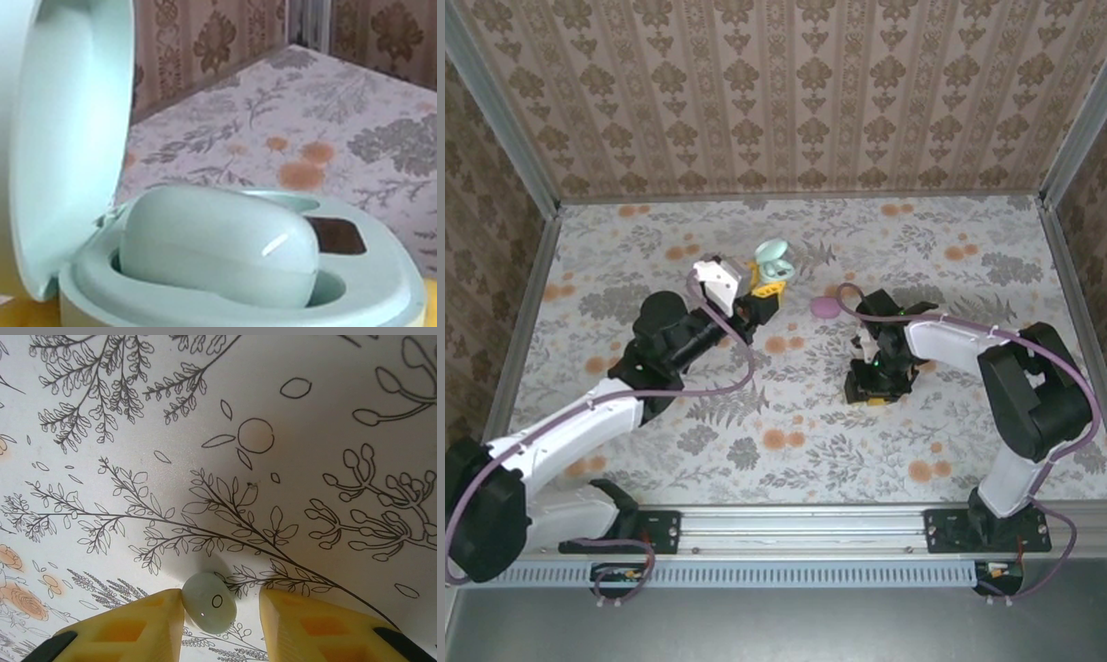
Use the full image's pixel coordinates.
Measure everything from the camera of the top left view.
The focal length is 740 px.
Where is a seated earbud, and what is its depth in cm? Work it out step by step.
Location: (220, 248)
Opposite edges: (123, 221), (319, 266)
Size in the image = √((319 - 123)² + (266 - 221)²) = 201 px
Actual size ≈ 2.1 cm
Distance = focal length · actual size / size in the image = 740 · 2.1 / 201 = 7.7 cm
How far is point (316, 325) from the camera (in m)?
0.064
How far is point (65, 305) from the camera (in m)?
0.072
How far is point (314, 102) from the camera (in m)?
0.743
